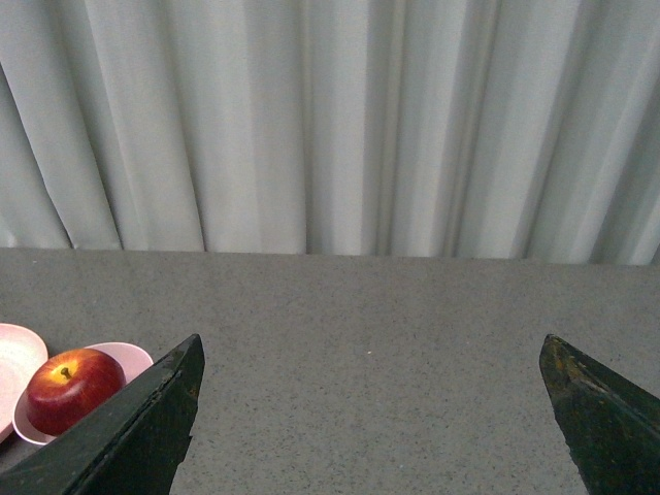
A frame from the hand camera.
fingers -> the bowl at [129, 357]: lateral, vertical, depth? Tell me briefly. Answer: I'd say 22.3 centimeters left, 24.5 centimeters down and 24.4 centimeters forward.
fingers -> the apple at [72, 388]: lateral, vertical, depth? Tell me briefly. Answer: I'd say 23.0 centimeters left, 20.6 centimeters down and 16.8 centimeters forward.
